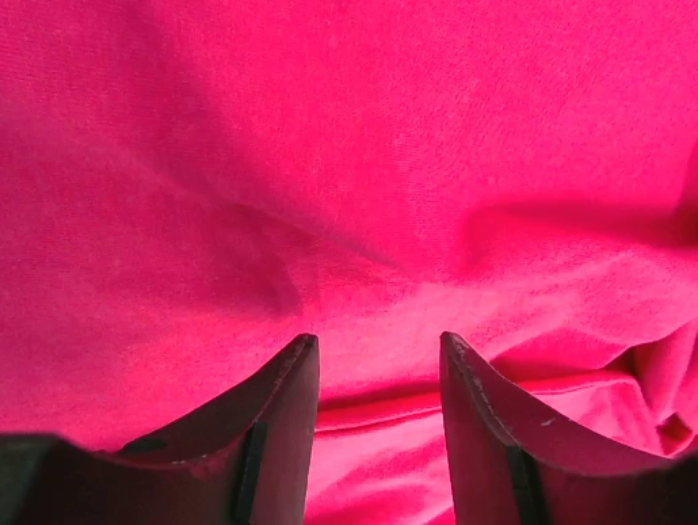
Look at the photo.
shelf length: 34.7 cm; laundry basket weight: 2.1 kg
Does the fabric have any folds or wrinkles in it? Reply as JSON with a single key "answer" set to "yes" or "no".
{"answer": "yes"}
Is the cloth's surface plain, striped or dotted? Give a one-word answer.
Plain
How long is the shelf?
The shelf is 34.7 cm long.
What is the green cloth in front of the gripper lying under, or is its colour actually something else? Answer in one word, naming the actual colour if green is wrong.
Pink
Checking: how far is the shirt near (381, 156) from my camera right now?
4.9 inches
